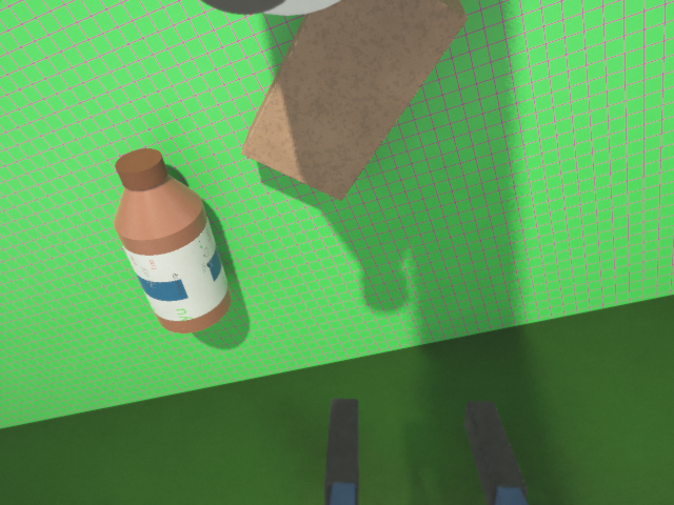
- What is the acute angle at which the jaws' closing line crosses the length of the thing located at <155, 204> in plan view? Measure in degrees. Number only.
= 86
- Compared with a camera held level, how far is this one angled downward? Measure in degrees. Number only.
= 48
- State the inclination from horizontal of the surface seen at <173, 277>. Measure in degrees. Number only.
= 16
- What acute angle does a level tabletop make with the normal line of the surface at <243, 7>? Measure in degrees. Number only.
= 90
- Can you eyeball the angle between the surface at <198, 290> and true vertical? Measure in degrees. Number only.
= 50
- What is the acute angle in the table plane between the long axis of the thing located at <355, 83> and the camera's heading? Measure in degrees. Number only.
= 26
